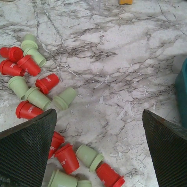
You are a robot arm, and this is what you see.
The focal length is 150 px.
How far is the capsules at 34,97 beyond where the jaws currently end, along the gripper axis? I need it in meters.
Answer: 0.099 meters
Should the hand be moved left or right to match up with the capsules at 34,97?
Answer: left
